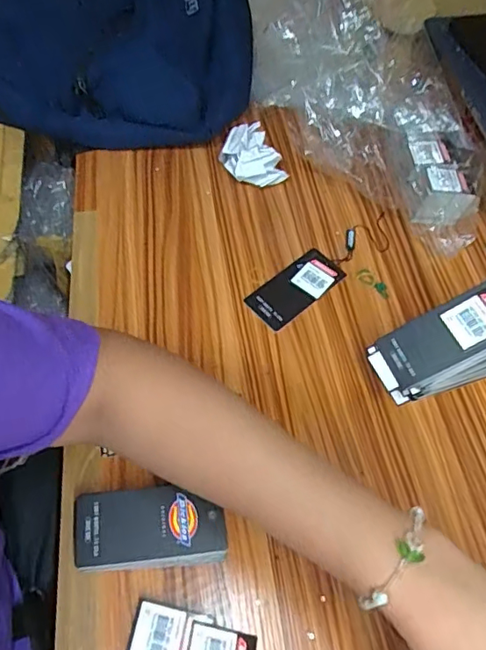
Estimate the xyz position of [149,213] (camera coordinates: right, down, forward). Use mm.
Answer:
(-104, -123, 556)

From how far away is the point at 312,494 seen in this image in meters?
0.276

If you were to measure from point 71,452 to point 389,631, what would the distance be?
0.906 feet

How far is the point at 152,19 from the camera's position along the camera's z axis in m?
0.648

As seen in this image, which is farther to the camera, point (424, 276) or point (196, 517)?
point (424, 276)

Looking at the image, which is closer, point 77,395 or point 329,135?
point 77,395

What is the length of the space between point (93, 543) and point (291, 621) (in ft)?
0.518

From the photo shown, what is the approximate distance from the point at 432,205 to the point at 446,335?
0.209 metres

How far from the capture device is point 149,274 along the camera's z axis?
547 millimetres

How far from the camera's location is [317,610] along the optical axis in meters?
0.397

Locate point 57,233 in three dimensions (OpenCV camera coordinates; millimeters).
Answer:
(-218, -108, 583)

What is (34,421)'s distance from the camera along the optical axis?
0.844ft

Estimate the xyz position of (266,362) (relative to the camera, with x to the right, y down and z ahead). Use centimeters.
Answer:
(2.1, 3.5, 49.7)

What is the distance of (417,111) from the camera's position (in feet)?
1.932

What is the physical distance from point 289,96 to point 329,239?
204 millimetres

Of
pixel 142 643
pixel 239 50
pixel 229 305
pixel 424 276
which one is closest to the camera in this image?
pixel 142 643

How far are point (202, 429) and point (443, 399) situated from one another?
0.302m

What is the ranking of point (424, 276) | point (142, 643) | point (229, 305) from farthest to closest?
point (424, 276)
point (229, 305)
point (142, 643)

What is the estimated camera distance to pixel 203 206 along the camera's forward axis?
1.925 ft

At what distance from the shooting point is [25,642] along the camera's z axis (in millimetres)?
427

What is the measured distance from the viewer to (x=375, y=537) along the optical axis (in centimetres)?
26.7

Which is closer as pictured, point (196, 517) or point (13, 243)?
point (196, 517)

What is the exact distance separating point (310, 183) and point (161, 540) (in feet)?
1.414
